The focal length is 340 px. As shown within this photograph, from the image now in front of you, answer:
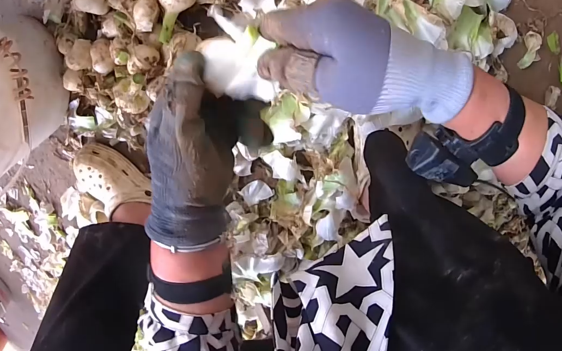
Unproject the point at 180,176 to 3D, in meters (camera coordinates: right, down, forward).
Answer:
(-0.068, 0.002, 0.224)

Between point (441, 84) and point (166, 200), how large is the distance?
20.5 cm

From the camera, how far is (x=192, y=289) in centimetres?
26.7

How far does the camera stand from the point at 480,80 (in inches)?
7.48

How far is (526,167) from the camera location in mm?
211

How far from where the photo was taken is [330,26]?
7.23 inches

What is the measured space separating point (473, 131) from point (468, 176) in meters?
0.068

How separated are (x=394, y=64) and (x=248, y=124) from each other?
12.0 cm

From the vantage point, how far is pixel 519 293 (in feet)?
0.436

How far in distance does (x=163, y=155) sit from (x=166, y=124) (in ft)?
0.072

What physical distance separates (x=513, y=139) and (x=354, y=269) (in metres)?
0.150

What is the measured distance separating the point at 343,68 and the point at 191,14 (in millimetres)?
335

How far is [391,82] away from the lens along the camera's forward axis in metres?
0.185

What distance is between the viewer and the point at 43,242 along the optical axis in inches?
28.29

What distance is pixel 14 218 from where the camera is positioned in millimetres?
675

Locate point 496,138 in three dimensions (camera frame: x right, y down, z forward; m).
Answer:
(0.154, -0.021, 0.204)

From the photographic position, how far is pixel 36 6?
0.425 metres

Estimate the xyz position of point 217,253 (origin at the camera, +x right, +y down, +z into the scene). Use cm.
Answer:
(-5.3, 6.8, 28.1)
